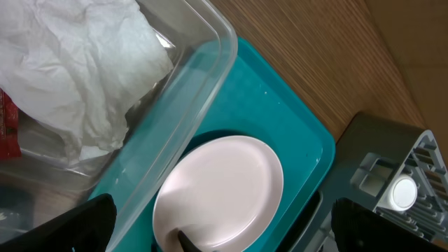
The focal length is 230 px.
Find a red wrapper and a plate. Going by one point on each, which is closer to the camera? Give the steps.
Red wrapper: at (11, 120), depth ≈ 16.4 cm
Plate: at (220, 195), depth ≈ 30.8 cm
Depths: 16.4 < 30.8
Closer: red wrapper
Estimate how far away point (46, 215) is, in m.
0.22
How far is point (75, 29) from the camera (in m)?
0.16
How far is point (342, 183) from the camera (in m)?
0.36
